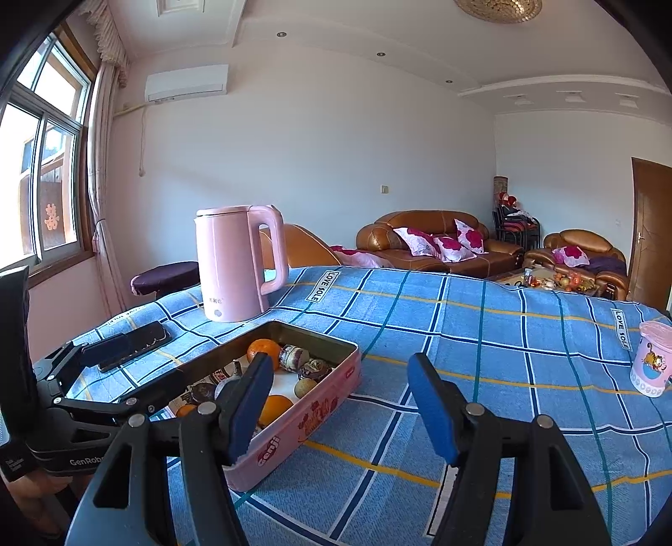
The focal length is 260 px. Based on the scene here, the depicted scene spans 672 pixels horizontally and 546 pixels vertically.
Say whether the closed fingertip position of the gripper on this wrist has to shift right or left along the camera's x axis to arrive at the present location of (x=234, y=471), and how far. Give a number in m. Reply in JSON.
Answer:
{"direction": "left", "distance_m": 0.078}

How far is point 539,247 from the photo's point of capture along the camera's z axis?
309.6cm

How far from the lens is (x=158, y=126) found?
1.549 m

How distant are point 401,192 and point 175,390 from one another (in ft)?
10.217

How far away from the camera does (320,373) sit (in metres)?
0.283

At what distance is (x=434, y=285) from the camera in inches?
18.08

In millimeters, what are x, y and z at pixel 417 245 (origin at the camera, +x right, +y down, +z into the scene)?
(726, -409, 2305)

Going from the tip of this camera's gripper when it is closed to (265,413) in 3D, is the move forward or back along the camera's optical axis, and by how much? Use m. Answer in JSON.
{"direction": "forward", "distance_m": 0.082}

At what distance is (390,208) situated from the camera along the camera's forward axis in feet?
9.399

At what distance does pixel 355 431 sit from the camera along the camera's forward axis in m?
0.220

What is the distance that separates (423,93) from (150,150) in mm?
3342

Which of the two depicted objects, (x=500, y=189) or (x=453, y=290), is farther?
(x=500, y=189)

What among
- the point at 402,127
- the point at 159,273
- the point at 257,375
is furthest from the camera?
the point at 402,127

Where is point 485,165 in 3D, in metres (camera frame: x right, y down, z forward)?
(2.431, -2.060, 3.420)

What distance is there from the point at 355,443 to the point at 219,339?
287 millimetres

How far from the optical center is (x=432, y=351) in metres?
0.337

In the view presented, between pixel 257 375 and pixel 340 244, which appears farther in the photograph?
pixel 340 244

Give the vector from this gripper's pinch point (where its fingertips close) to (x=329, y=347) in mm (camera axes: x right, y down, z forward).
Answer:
(-14, 36, 186)

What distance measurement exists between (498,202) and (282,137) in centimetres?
334.7

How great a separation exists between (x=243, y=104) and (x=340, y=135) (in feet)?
3.483

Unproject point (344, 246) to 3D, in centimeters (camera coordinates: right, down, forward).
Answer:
(5.7, -45.9, 273.1)

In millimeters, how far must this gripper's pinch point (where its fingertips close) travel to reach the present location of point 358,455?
127

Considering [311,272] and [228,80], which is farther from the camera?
[228,80]

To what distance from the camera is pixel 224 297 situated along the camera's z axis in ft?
1.474

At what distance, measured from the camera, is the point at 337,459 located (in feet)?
0.619

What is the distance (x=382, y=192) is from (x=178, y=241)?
2.197m

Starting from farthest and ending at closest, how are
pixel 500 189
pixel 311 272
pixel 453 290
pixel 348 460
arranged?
pixel 500 189 > pixel 311 272 > pixel 453 290 > pixel 348 460
